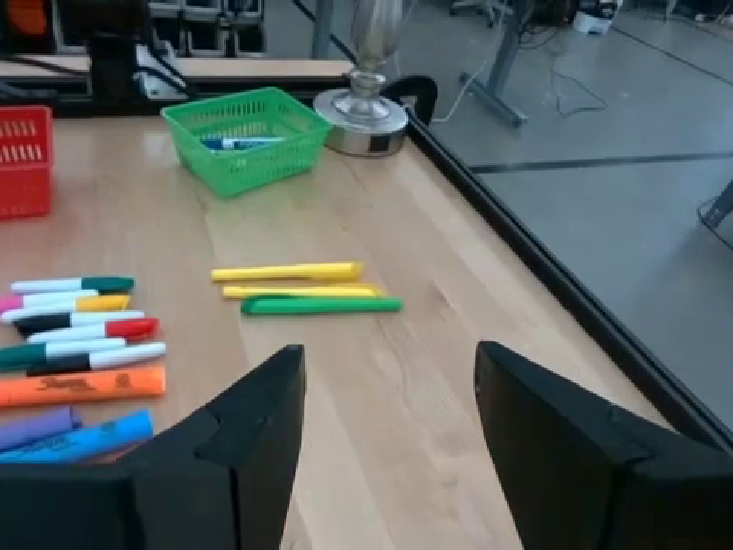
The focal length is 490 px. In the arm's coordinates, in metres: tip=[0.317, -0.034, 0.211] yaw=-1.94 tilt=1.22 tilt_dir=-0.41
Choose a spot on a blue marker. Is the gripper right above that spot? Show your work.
Blue marker: at (77, 445)
Spot straight below the gripper: below the image
Error right in the image ≈ -0.143 m
Error up in the image ≈ 0.082 m
Image right, in the arm's axes = (cos(yaw), sin(yaw)) = (cos(-1.94), sin(-1.94)) = (-0.361, -0.933)
Image up, in the arm's axes = (-sin(yaw), cos(yaw)) = (0.933, -0.361)
Move = error right × image right + error up × image up = -0.143 × (-0.361, -0.933) + 0.082 × (0.933, -0.361) = (0.128, 0.104) m
Target = tip + move = (0.317, -0.034) + (0.128, 0.104) = (0.445, 0.070) m
Distance to move = √(0.128² + 0.104²) = 0.165 m
Lined up (within 0.02 m)? 0.165 ≥ 0.02, so no
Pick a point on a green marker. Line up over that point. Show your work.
Green marker: at (16, 358)
Spot straight below the gripper: below the image
Error right in the image ≈ -0.205 m
Error up in the image ≈ 0.139 m
Image right, in the arm's axes = (cos(yaw), sin(yaw)) = (cos(-1.94), sin(-1.94)) = (-0.361, -0.933)
Image up, in the arm's axes = (-sin(yaw), cos(yaw)) = (0.933, -0.361)
Move = error right × image right + error up × image up = -0.205 × (-0.361, -0.933) + 0.139 × (0.933, -0.361) = (0.204, 0.141) m
Target = tip + move = (0.317, -0.034) + (0.204, 0.141) = (0.521, 0.107) m
Distance to move = √(0.204² + 0.141²) = 0.248 m
Lined up before the move (within 0.02 m)? 0.248 ≥ 0.02, so no
